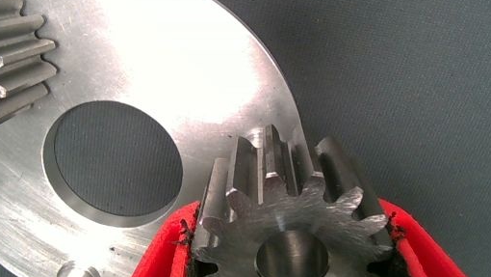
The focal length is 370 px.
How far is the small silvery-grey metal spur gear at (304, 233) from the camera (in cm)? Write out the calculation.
Actual span ~ 3.9 cm
Opposite edges: (201, 208), (389, 254)
Apparent span = sqrt((389 - 201)**2 + (254 - 208)**2) = 194 px
Depth = focal length * actual span / apparent span = 370 * 3.9 / 194 = 7.4 cm
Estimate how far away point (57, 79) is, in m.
0.120
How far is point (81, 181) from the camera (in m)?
0.141
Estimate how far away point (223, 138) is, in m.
0.126
